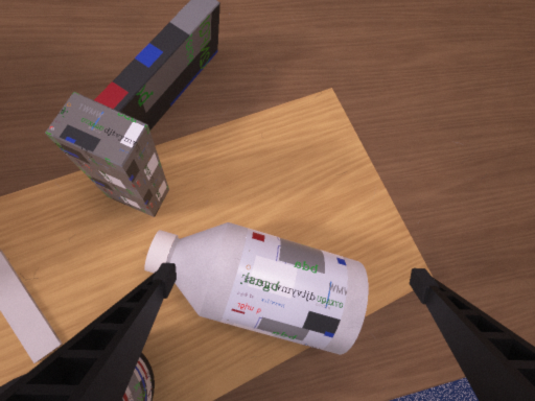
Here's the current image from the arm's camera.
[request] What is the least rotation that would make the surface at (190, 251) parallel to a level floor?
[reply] approx. 38°
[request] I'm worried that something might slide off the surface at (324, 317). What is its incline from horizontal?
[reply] approx. 24°
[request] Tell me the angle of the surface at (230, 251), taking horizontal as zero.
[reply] approx. 18°
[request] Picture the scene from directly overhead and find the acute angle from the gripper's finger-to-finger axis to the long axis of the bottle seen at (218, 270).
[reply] approx. 14°
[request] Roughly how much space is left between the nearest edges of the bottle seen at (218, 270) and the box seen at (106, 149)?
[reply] approx. 1.9 centimeters
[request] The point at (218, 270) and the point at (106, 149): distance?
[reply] approx. 9.7 centimeters
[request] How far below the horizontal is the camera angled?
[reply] approx. 72°
